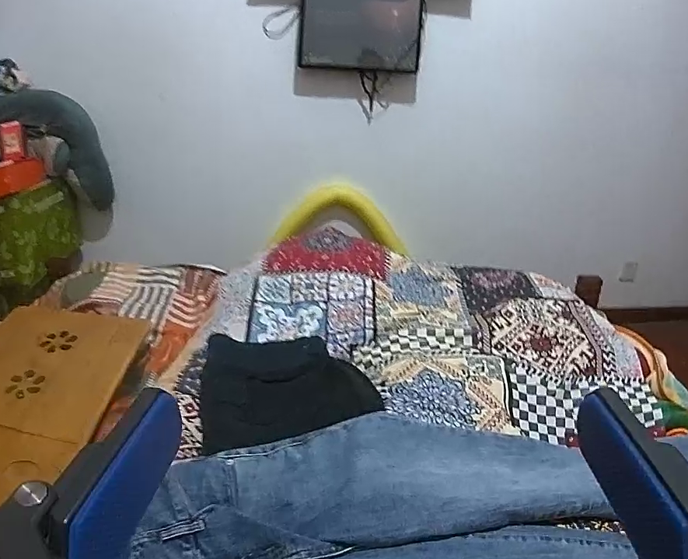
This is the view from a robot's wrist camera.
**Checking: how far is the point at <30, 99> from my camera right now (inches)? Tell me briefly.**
The z-distance from the camera to the point at <30, 99> is 49.7 inches.

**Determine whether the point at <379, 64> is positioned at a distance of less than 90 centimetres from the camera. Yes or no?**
No.

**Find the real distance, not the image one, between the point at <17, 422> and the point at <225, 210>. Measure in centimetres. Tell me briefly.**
From the point at <17, 422> to the point at <225, 210> it is 121.3 centimetres.

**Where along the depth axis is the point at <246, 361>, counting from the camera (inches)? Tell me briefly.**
Seen from the camera, the point at <246, 361> lies at a depth of 27.2 inches.

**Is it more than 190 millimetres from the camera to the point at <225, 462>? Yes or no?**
Yes.

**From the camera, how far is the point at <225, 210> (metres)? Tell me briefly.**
Relative to the camera, the point at <225, 210> sits at a depth of 1.680 metres.

